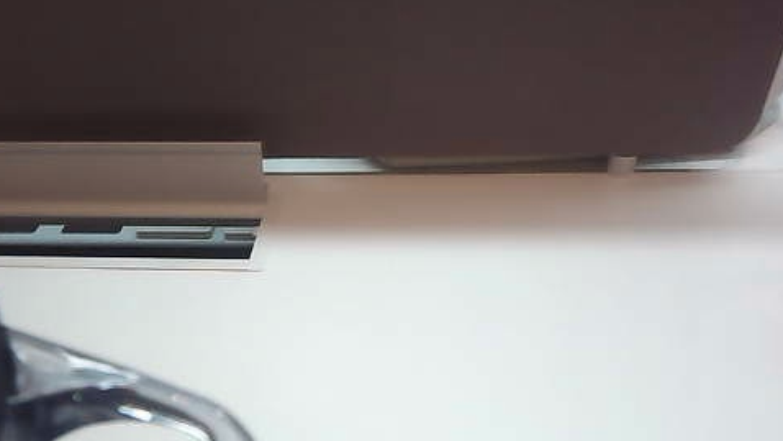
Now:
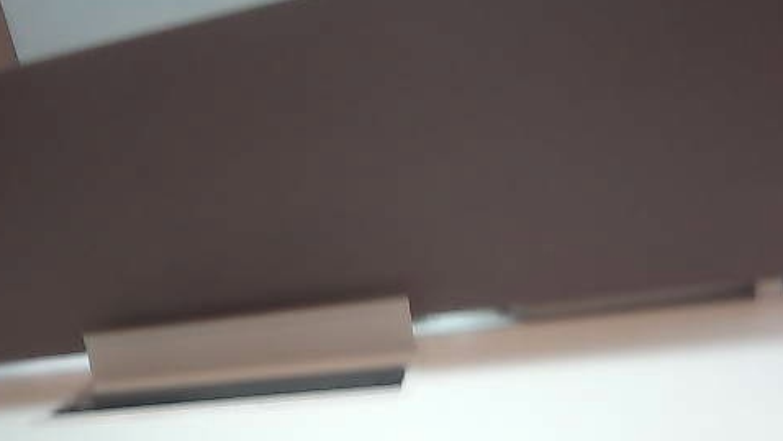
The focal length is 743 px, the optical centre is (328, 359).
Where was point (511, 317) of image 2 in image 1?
[374, 161]
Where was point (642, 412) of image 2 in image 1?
[487, 321]
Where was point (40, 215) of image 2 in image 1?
out of view
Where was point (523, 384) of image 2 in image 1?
[376, 267]
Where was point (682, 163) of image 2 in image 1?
[567, 25]
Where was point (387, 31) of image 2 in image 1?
out of view
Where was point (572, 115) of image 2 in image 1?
out of view
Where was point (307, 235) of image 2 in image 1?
[141, 51]
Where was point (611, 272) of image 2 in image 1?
[476, 134]
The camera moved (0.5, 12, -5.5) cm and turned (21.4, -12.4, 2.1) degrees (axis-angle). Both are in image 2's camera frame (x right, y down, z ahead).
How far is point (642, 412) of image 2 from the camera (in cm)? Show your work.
Match in image 1: (487, 321)
Lens distortion: small
With the camera's turn undone = (487, 321) rotated by (-21.4, 12.4, -2.1) degrees = (686, 606)
Parallax in y = 606 - 412 = 194 px
Pixels from centre = 606 - 359 = 247 px
Depth = (focal length * move down - pixels from centre * move ahead) / parallax = (743 * 12 - 247 * (-5.5)) / 194 = (8916 - (-1358.5)) / 194 = 10274.5 / 194 = 53.0 cm
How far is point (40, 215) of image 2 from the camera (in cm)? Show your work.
Match in image 1: out of view, so can't triangulate
Estimated depth: about 80.2 cm
